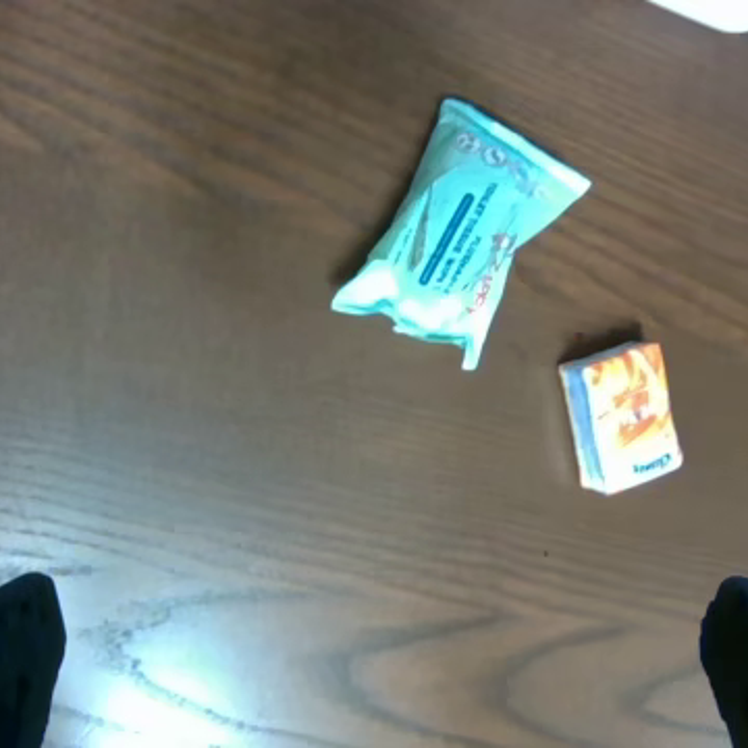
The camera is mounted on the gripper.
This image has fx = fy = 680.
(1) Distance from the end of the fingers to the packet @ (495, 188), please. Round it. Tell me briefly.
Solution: The distance separating the packet @ (495, 188) from the fingertips is 27 centimetres.
